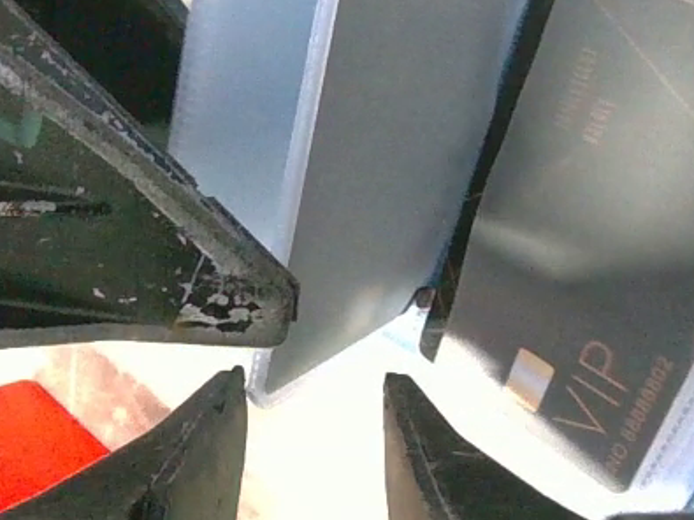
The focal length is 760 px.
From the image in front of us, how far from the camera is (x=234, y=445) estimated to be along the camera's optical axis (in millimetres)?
125

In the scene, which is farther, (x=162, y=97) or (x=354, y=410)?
(x=354, y=410)

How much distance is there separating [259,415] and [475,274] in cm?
10.6

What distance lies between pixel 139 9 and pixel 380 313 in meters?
0.08

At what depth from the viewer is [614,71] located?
13.1cm

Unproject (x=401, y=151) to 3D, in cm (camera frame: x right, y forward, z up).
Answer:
(1.0, 13.8, 1.9)

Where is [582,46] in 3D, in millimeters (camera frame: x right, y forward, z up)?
(41, 135, 37)

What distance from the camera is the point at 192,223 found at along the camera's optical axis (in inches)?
4.47

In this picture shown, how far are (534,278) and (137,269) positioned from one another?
7.4 centimetres

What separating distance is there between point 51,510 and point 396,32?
8.4cm

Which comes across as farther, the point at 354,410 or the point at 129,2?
the point at 354,410

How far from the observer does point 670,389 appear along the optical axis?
0.431 feet

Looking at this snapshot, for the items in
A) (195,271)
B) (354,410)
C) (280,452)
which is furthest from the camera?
(280,452)

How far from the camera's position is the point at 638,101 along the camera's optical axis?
0.421ft

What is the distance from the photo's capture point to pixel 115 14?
0.15m

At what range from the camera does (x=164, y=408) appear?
0.887 ft

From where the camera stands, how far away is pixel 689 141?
4.84 inches

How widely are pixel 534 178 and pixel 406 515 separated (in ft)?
0.26

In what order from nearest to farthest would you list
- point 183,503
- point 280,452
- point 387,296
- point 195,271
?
point 183,503 < point 195,271 < point 387,296 < point 280,452

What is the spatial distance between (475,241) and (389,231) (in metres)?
0.02

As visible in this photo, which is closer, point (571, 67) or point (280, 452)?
point (571, 67)

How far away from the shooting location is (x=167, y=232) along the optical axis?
0.376 ft

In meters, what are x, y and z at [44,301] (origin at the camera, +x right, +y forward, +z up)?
(-0.048, 0.121, -0.007)
